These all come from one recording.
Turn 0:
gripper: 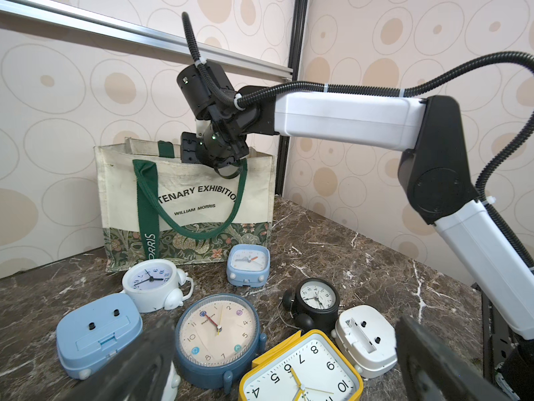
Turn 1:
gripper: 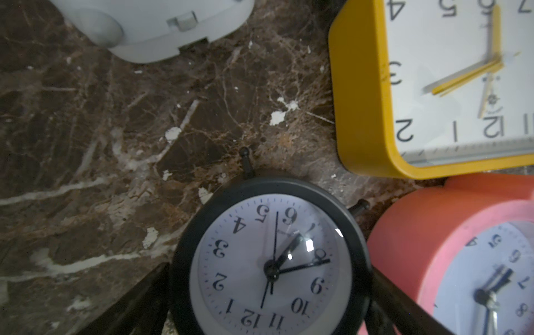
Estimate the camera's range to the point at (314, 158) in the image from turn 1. About 11.8 centimeters
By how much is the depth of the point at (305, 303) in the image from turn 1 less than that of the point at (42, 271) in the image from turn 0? 38.5 centimeters
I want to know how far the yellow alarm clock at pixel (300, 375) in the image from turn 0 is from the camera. About 30.0 centimeters
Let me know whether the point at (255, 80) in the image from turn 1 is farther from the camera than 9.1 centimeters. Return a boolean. True
